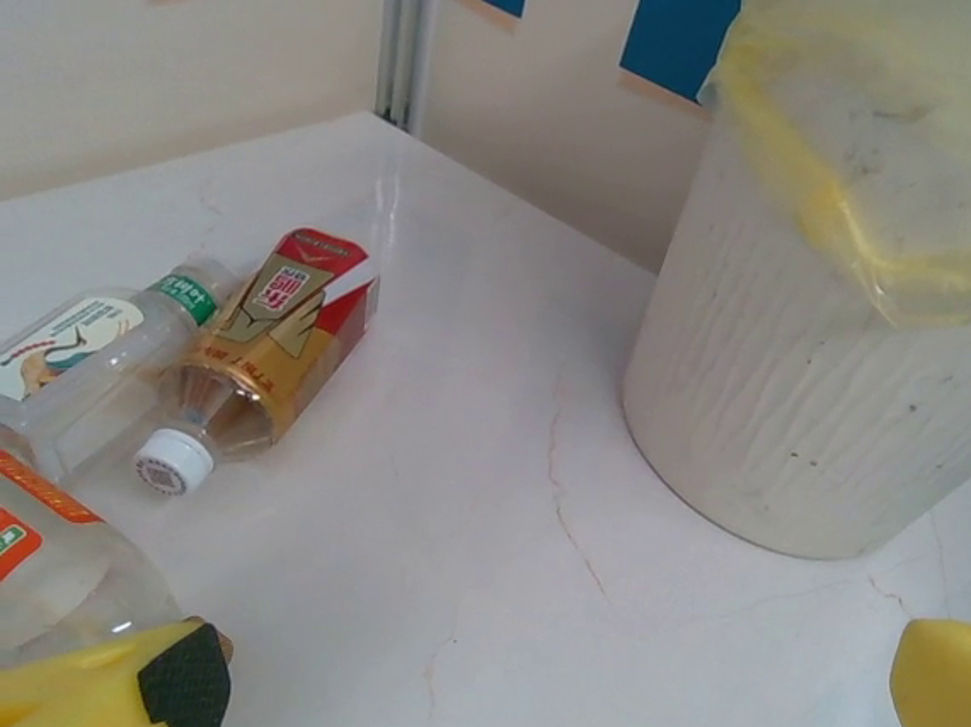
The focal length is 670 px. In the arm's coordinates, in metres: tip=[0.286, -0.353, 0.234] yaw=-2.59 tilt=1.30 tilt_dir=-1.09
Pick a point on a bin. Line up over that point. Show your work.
Bin: at (818, 409)
Spot straight below the gripper: below the image
Gap right in the image ≈ 0.161 m
Gap up in the image ≈ 0.200 m
Image right, in the arm's axes = (cos(yaw), sin(yaw)) = (cos(-2.59), sin(-2.59)) = (-0.852, -0.524)
Image up, in the arm's axes = (-sin(yaw), cos(yaw)) = (0.524, -0.852)
Move = gap right × image right + gap up × image up = 0.161 × (-0.852, -0.524) + 0.200 × (0.524, -0.852) = (-0.032, -0.255) m
Target = tip + move = (0.286, -0.353) + (-0.032, -0.255) = (0.254, -0.608) m
Distance to move = √((-0.032)² + (-0.255)²) = 0.257 m
Lined up already (within 0.02 m)? 0.257 ≥ 0.02, so no
